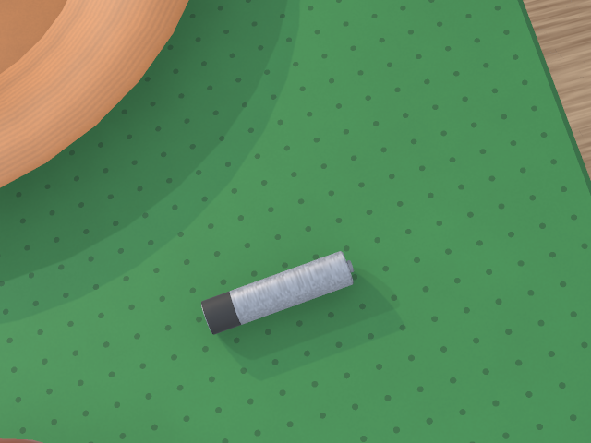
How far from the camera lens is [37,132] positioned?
0.396 m

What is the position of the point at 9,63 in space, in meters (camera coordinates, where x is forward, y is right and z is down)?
(0.421, -0.094, -0.052)

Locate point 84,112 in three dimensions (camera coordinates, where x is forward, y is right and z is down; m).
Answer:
(0.394, -0.065, -0.034)

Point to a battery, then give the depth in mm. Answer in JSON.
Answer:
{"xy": [277, 293], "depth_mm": 369}

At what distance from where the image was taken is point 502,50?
0.402 metres

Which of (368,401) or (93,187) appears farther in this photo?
(93,187)

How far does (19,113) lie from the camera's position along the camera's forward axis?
40.4cm

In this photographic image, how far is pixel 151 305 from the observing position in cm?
38.4

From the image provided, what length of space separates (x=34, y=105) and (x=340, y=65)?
0.098 meters

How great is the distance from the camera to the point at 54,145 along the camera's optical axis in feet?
1.279

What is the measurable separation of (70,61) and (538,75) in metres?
0.149

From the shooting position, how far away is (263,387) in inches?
14.50

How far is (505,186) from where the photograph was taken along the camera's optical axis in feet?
1.257

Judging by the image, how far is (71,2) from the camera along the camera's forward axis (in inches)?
16.81

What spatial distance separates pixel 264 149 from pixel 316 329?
0.204 feet

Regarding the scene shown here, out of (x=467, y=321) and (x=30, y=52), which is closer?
(x=467, y=321)

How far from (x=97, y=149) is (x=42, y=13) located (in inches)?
2.16
